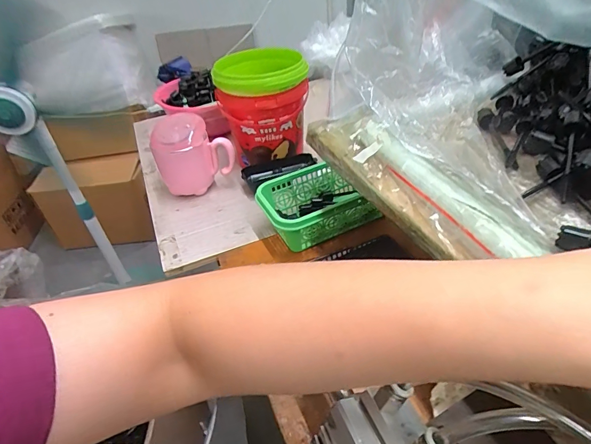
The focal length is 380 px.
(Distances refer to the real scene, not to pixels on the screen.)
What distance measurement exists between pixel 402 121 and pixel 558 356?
0.213 meters

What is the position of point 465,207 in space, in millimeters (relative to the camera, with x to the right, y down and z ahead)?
(108, -9, 240)

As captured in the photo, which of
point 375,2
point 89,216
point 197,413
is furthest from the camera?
point 89,216

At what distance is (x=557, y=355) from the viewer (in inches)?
4.80

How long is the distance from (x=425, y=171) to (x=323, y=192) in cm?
22.7

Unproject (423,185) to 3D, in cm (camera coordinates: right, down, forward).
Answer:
(9.3, -2.7, 27.5)

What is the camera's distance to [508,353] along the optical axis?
0.423 feet

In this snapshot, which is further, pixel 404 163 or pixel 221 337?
pixel 404 163

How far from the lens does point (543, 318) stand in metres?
0.125

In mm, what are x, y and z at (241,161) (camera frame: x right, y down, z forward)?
(-85, -94, 591)

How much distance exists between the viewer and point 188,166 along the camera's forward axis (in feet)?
1.716

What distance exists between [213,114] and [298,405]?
1.644ft

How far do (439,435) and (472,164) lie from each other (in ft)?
0.592

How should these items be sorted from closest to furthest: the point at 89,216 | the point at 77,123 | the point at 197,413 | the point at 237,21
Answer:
the point at 197,413, the point at 89,216, the point at 77,123, the point at 237,21

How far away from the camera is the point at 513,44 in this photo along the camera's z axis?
0.413 meters

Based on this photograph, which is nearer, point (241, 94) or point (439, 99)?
point (439, 99)

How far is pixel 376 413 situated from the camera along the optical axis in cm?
20.6

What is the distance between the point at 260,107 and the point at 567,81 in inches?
13.35

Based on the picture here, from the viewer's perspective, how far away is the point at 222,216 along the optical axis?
52.3cm

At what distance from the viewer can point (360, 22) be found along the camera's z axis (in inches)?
11.03

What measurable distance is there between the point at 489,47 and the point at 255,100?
27.9 cm

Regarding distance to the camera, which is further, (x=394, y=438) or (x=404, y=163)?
(x=404, y=163)

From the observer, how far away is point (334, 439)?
21.1cm
